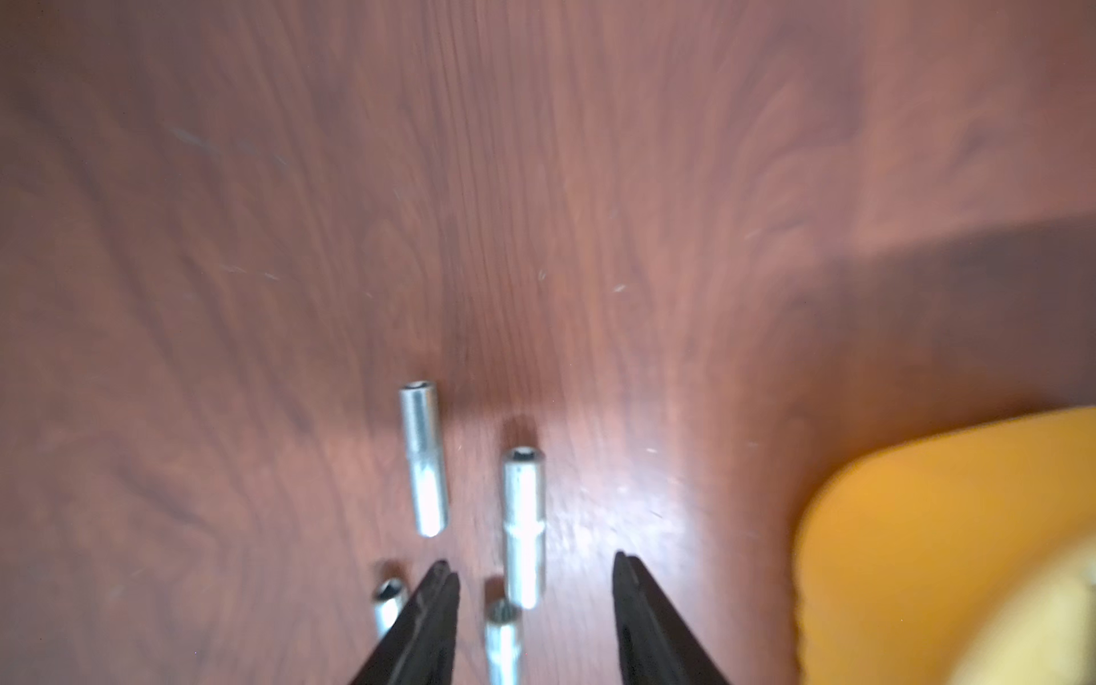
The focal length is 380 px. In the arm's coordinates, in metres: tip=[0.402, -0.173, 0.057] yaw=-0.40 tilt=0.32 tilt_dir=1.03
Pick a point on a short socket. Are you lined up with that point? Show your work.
Short socket: at (523, 469)
Spot straight below the gripper: (538, 496)
Gap right in the picture ≈ -0.005 m
Gap up in the picture ≈ 0.009 m
Picture right, in the arm's axes = (cos(yaw), sin(yaw)) = (cos(-0.40), sin(-0.40)) = (0.921, -0.389)
Picture up, in the arm's axes = (-sin(yaw), cos(yaw)) = (0.389, 0.921)
Move = gap right * picture right + gap up * picture up = -0.005 * (0.921, -0.389) + 0.009 * (0.389, 0.921) = (-0.001, 0.010) m
New position = tip + move = (0.402, -0.173) + (-0.001, 0.010) = (0.401, -0.163) m
Distance to move = sqrt((-0.001)^2 + 0.010^2) = 0.010 m
Lined up (within 0.02 m)? 0.010 < 0.02, so yes
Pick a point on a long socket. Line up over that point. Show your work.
Long socket: at (420, 393)
Spot straight below the gripper: (538, 496)
Gap right in the picture ≈ -0.037 m
Gap up in the picture ≈ 0.032 m
Picture right, in the arm's axes = (cos(yaw), sin(yaw)) = (cos(-0.40), sin(-0.40)) = (0.921, -0.389)
Picture up, in the arm's axes = (-sin(yaw), cos(yaw)) = (0.389, 0.921)
Move = gap right * picture right + gap up * picture up = -0.037 * (0.921, -0.389) + 0.032 * (0.389, 0.921) = (-0.022, 0.044) m
New position = tip + move = (0.402, -0.173) + (-0.022, 0.044) = (0.380, -0.129) m
Distance to move = sqrt((-0.022)^2 + 0.044^2) = 0.049 m
Lined up already (within 0.02 m)? 0.049 >= 0.02, so no
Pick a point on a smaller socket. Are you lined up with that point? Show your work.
Smaller socket: at (504, 615)
Spot straight below the gripper: (538, 496)
Gap right in the picture ≈ -0.012 m
Gap up in the picture ≈ -0.048 m
Picture right, in the arm's axes = (cos(yaw), sin(yaw)) = (cos(-0.40), sin(-0.40)) = (0.921, -0.389)
Picture up, in the arm's axes = (-sin(yaw), cos(yaw)) = (0.389, 0.921)
Move = gap right * picture right + gap up * picture up = -0.012 * (0.921, -0.389) + (-0.048) * (0.389, 0.921) = (-0.030, -0.040) m
New position = tip + move = (0.402, -0.173) + (-0.030, -0.040) = (0.372, -0.213) m
Distance to move = sqrt((-0.030)^2 + (-0.040)^2) = 0.050 m
Lined up (within 0.02 m)? 0.050 >= 0.02, so no
